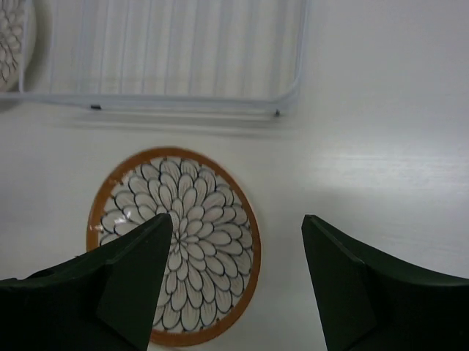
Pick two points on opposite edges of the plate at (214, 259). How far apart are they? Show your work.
Physical size ≈ 21.1 cm
Opposite edges: (123, 162), (235, 320)
Apparent size = √((235 − 123)² + (320 − 162)²) = 194 px
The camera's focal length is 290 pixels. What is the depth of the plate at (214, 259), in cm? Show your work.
Distance from the camera = focal length × physical size ÷ apparent size = 290 × 21.1 ÷ 194 = 31.5 cm
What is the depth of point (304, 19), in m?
0.30
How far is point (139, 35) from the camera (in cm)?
36.4
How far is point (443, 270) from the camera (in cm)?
25.7
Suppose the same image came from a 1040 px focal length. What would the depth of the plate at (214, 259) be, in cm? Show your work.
Distance from the camera = focal length × physical size ÷ apparent size = 1040 × 21.1 ÷ 194 = 113.1 cm
